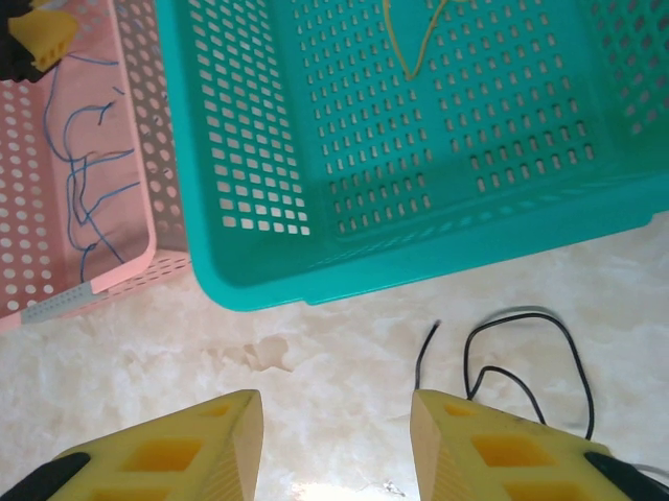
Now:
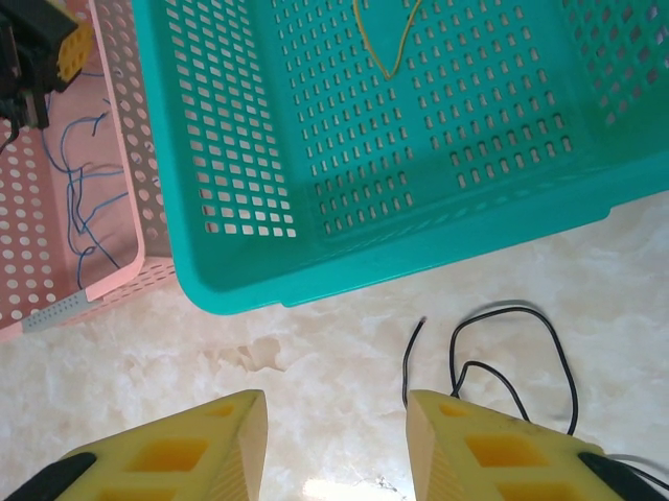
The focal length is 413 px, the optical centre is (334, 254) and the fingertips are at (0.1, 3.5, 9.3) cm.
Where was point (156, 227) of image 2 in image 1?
[167, 219]
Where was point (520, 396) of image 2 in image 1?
[538, 403]
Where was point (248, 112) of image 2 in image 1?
[265, 106]
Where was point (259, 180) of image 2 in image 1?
[275, 175]
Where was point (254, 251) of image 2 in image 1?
[270, 247]
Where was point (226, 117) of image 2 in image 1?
[244, 110]
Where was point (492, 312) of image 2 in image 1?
[509, 318]
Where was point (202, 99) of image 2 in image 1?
[221, 91]
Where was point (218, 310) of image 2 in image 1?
[237, 306]
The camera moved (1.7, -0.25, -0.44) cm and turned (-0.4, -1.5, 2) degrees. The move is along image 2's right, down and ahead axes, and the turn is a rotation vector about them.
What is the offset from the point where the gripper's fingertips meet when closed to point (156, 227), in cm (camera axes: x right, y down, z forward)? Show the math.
Same point in image 1: (167, 219)
Lens distortion: small
Corrected for the turn = (167, 219) rotated by (0.4, 1.5, -2) degrees = (178, 222)
Shift in x = 178 − 156 = 22 px
Pixels from centre = 178 − 334 = -156 px
Depth = (focal length × move right − pixels from centre × move ahead) / shift = (413 × 1.7 − (-156) × (-0.44)) / 22 = (702.1 − 68.64) / 22 = 633.46 / 22 = 28.8 cm
Right of the camera = (x − centre x) × depth / focal length = (156 − 334) × 28.8 / 413 = -12.4 cm
Down from the camera = (y − centre y) × depth / focal length = (227 − 254) × 28.8 / 413 = -1.9 cm
Offset = (right, down, depth) − fingertips = (-12.4, -1.9, 28.8) − (0.1, 3.5, 9.3) = (-12.5, -5.4, 19.5) cm
Between the fingers? no
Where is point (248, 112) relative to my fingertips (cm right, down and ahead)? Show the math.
Same point in image 1: (265, 106)
Lens distortion: small
Corrected for the turn = (265, 106) rotated by (0.4, 1.5, -2) degrees = (271, 106)
Shift in x = 271 − 248 = 23 px
Pixels from centre = 271 − 334 = -63 px
Depth = (focal length × move right − pixels from centre × move ahead) / shift = (413 × 1.7 − (-63) × (-0.44)) / 23 = (702.1 − 27.72) / 23 = 674.38 / 23 = 29.3 cm
Right of the camera ≈ -6.2 cm
Down from the camera ≈ -10.2 cm
Offset = (right, down, depth) − fingertips = (-6.2, -10.2, 29.3) − (0.1, 3.5, 9.3) = (-6.3, -13.7, 20.0) cm
Between the fingers? no
